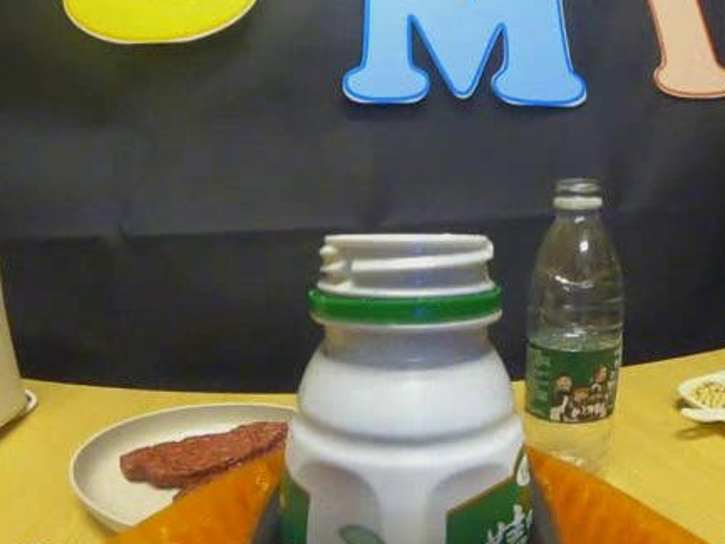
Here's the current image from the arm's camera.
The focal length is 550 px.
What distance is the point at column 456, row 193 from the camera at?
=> 68.2 cm or so.
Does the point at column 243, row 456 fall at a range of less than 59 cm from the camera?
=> yep
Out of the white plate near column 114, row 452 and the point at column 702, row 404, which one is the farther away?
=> The point at column 702, row 404, by depth.
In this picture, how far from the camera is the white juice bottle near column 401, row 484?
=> Looks like 9.6 cm.
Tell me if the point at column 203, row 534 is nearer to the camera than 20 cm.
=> yep
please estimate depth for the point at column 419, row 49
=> It's roughly 65.4 cm from the lens.
